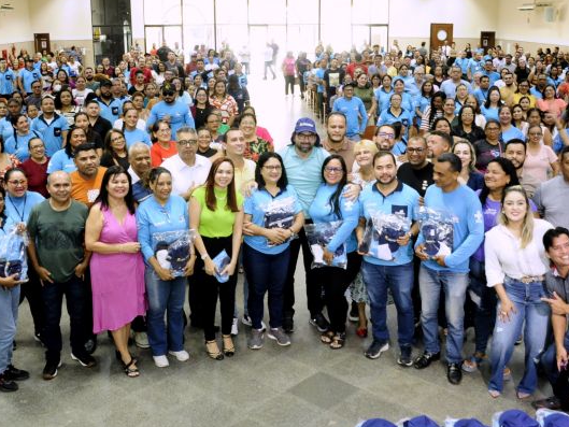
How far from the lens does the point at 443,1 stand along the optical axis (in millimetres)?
28357

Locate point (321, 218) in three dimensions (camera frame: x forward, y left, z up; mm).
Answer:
(4862, -289, -42)

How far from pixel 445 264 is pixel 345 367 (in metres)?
1.18

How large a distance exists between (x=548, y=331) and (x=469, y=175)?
4.58 ft

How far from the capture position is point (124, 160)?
20.3ft

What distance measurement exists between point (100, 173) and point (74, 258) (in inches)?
40.6

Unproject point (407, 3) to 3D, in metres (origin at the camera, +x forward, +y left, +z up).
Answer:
(28.24, -5.65, 9.66)

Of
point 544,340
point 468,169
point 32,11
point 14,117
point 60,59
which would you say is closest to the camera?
point 544,340

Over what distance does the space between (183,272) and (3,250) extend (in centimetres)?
123

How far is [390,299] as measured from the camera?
5.69 metres

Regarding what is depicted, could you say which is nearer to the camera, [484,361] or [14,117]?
[484,361]

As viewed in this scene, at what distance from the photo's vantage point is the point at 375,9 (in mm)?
28574

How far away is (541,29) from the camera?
2478 cm

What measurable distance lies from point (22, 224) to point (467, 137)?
5.01 metres

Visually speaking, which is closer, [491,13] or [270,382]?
[270,382]

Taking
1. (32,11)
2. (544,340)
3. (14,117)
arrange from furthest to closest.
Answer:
(32,11) > (14,117) > (544,340)

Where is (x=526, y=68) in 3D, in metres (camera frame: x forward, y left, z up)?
(15.69, -6.22, 3.73)

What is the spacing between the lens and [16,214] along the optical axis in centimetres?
453

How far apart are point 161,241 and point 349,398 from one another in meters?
1.75

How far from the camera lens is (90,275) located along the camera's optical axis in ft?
15.1

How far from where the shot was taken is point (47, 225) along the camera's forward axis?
4409 millimetres

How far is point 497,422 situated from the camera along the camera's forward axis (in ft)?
10.4
